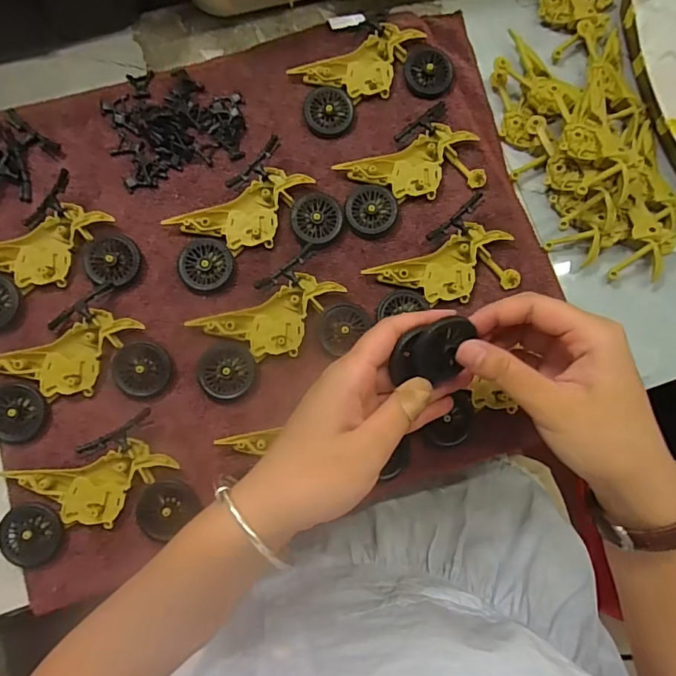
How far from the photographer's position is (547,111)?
1.190 ft

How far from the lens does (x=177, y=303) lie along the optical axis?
0.337 m

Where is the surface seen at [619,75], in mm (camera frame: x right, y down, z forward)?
(215, -201, 370)

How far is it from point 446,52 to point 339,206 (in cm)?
15.7

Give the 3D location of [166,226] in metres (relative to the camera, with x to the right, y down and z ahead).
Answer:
(-0.120, -0.078, 0.339)

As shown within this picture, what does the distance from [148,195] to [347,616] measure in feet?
1.005

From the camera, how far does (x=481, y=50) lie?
0.388 meters

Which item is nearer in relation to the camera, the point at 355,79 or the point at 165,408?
the point at 165,408

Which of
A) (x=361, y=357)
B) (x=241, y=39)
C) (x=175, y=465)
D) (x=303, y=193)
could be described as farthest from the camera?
(x=241, y=39)

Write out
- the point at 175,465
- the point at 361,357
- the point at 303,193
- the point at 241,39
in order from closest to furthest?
the point at 361,357 < the point at 175,465 < the point at 303,193 < the point at 241,39

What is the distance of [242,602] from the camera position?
1.061 feet

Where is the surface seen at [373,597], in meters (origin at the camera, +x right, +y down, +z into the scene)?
(0.022, 0.161, 0.300)

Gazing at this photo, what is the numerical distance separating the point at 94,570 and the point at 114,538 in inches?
0.86

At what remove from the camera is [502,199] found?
0.357 m

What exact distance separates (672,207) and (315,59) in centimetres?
28.9

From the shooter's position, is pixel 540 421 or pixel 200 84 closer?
pixel 540 421

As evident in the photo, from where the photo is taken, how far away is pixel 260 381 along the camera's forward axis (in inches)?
12.91

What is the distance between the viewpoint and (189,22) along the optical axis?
1.245 ft

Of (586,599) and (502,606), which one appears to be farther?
(586,599)

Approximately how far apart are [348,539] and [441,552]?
7.1cm

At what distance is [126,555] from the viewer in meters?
0.304

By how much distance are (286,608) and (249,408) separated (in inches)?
5.02

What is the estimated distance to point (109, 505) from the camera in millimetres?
304
